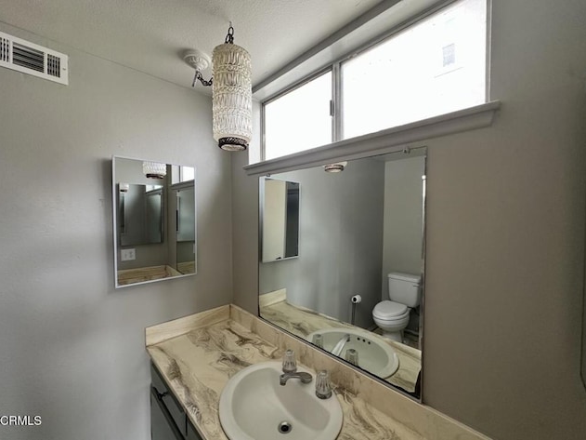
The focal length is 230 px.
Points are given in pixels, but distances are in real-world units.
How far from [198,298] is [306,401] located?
3.01 feet

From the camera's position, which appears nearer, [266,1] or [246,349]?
[266,1]

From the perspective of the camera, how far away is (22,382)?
3.31 feet

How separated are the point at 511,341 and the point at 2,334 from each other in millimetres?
1831

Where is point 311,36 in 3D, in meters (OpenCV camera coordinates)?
(0.08, -0.81, 1.03)

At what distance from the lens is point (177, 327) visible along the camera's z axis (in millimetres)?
1429

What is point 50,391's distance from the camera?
107 centimetres

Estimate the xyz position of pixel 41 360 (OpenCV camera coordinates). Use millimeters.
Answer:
(-1125, 628, 1044)

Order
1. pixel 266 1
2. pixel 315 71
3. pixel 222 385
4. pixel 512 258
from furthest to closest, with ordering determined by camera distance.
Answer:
pixel 315 71 > pixel 222 385 > pixel 266 1 > pixel 512 258

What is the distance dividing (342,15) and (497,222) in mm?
941

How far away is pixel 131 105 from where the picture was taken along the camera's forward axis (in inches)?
49.5

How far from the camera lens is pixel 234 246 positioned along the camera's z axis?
65.5 inches

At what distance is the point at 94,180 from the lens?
1.16 meters

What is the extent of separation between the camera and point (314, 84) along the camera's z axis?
129cm

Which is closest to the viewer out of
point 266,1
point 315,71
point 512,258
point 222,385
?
point 512,258

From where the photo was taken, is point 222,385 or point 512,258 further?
point 222,385

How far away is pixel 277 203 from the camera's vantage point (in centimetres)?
139

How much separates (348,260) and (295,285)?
0.36 meters

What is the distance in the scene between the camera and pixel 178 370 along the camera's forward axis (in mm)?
1115

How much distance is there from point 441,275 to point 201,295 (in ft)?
4.54

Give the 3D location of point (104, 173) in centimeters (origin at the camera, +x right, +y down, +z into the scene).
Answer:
(-95, -23, 118)

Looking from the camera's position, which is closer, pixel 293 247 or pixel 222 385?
pixel 222 385

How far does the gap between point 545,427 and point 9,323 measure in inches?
73.5
